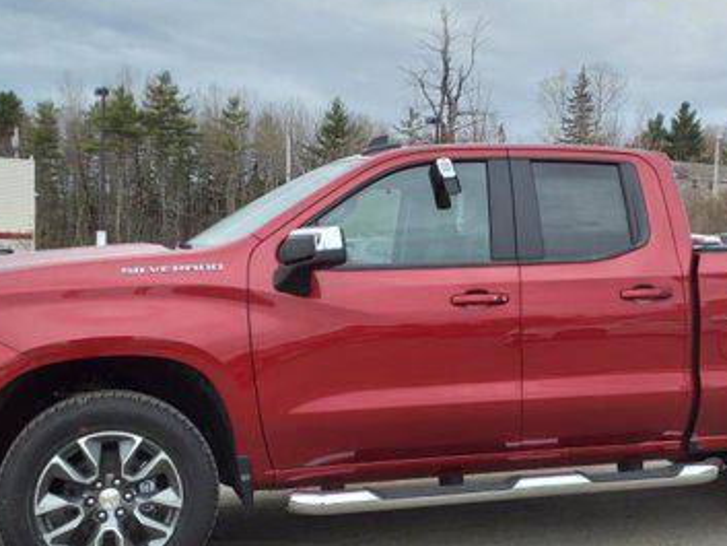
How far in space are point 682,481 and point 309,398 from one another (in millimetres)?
1836

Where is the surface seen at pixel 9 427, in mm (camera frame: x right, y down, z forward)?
(-1552, 684, 4881)

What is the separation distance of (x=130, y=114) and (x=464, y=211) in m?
78.9

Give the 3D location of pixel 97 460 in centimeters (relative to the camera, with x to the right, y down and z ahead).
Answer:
(-109, 78, 454)

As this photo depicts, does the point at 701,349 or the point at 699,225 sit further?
the point at 699,225

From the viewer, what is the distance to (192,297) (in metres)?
4.64

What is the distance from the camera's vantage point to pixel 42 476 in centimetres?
448

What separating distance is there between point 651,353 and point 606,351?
24cm

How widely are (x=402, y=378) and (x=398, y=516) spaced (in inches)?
57.6

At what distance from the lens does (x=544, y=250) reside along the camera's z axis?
16.4ft

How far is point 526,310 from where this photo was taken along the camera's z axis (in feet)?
15.9

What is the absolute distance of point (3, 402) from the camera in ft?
15.1

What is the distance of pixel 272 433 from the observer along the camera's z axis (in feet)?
15.4

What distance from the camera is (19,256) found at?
518 centimetres

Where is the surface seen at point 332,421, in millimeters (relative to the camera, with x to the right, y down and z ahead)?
(-133, 646, 4703)

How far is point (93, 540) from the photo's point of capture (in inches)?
178

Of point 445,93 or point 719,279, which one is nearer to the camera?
point 719,279

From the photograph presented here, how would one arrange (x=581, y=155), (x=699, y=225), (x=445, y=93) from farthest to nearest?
(x=699, y=225) > (x=445, y=93) > (x=581, y=155)

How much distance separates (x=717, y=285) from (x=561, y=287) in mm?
813

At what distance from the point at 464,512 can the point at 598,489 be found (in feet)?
4.00

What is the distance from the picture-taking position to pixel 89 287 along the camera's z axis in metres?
4.57

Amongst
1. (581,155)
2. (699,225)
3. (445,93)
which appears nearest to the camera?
(581,155)
